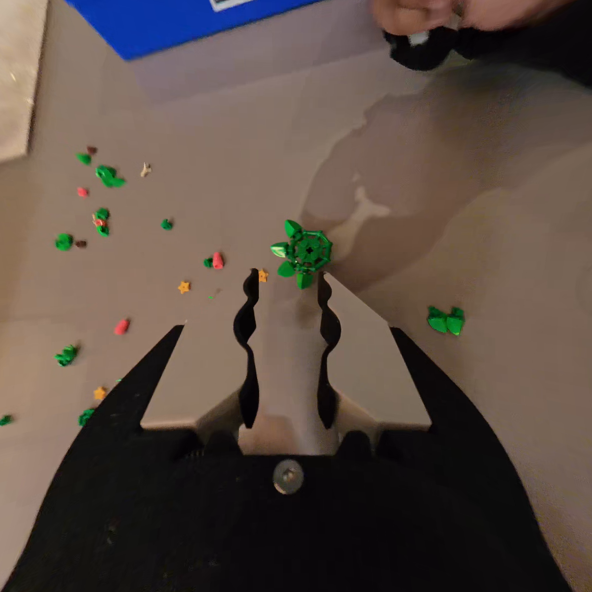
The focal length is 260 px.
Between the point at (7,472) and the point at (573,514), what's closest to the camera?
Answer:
point at (573,514)
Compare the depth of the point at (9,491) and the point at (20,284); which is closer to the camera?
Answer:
point at (9,491)
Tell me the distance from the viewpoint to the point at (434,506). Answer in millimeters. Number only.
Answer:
46
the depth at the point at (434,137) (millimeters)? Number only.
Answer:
185
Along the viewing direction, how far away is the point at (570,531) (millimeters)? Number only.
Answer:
132
